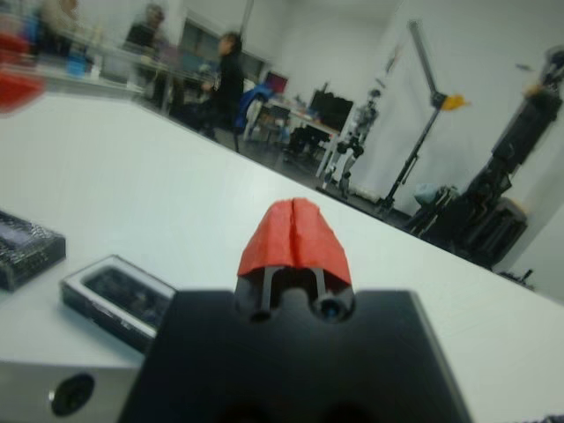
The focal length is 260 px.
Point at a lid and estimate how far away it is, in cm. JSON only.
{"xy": [25, 248], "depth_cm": 20.3}
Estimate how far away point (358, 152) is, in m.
3.030
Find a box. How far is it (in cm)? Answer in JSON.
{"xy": [118, 296], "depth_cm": 20.4}
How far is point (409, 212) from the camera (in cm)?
327.8
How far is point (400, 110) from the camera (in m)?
2.984
